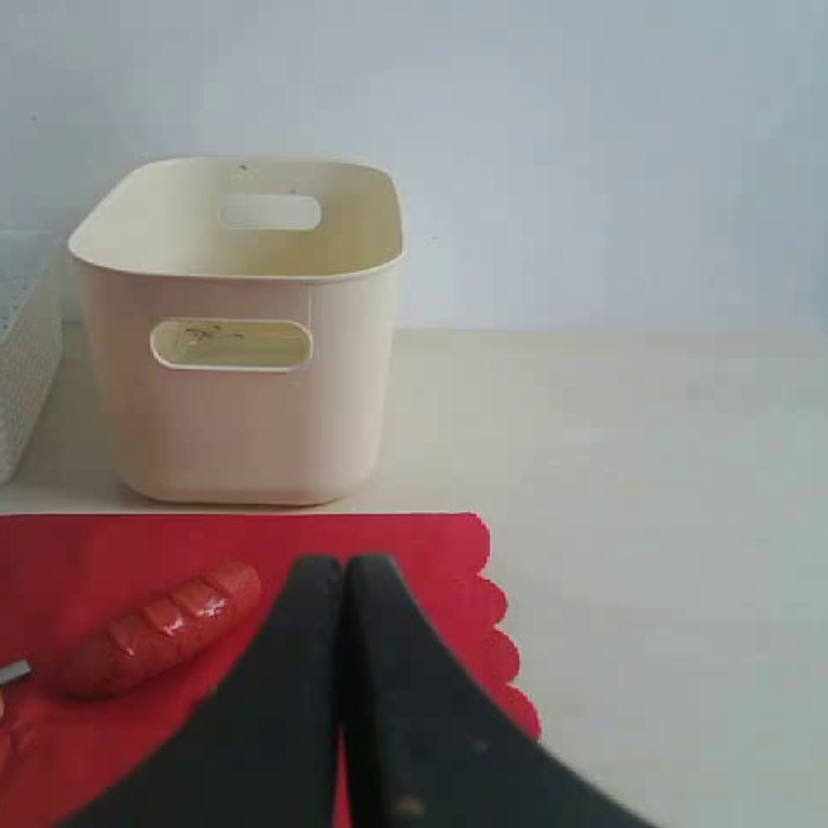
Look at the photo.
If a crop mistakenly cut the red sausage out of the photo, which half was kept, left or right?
right
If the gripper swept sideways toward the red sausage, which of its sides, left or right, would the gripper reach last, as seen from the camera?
left
